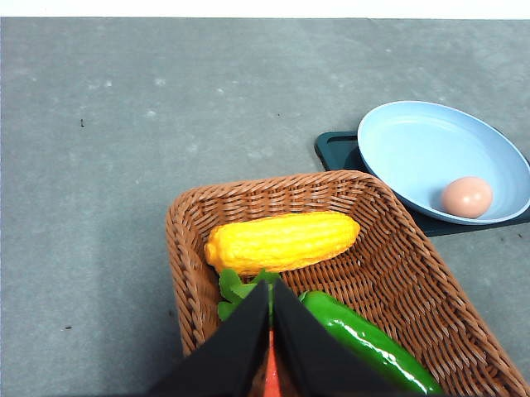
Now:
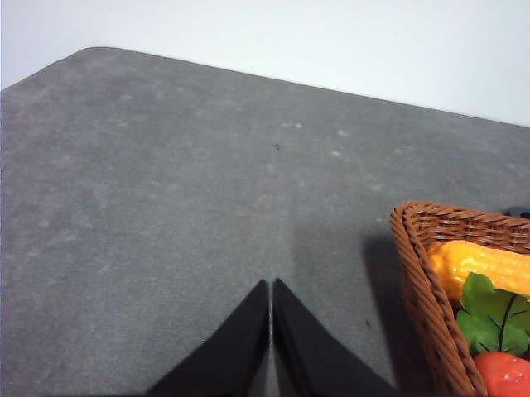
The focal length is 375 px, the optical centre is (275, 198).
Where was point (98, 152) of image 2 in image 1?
out of view
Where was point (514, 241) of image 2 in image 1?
[295, 197]
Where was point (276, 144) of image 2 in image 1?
[80, 119]
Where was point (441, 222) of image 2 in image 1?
[224, 201]
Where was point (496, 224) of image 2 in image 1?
[273, 189]
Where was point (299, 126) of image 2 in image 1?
[109, 84]
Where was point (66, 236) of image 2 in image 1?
out of view
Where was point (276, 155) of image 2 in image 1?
[80, 135]
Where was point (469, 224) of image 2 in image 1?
[249, 196]
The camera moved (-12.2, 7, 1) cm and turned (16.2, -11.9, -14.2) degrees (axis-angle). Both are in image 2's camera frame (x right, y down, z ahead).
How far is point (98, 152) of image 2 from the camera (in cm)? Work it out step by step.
In image 1: out of view, so can't triangulate
Estimated depth: about 39.3 cm
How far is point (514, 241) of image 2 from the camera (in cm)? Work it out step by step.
In image 1: (295, 197)
Lens distortion: small
Without the rotation = (295, 197) rotated by (-16.2, 11.9, 14.2) degrees = (363, 323)
Disparity in x = 363 - 514 = -151 px
Pixels from centre = 363 - 275 = 88 px
Depth = (focal length * move right - pixels from centre * move ahead) / disparity = (375 * (-12.2) - 88 * 1) / (-151) = (-4575 - 88) / (-151) = -4663 / (-151) = 30.9 cm
